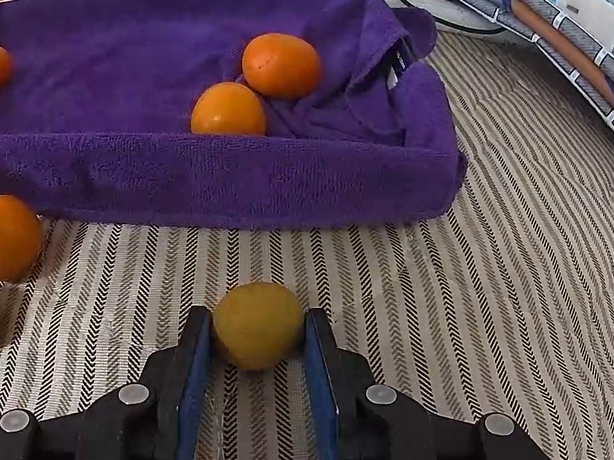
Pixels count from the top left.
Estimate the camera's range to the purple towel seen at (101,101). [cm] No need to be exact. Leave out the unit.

20

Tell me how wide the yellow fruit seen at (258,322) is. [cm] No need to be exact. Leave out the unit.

3

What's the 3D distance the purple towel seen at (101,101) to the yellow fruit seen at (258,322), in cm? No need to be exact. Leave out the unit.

16

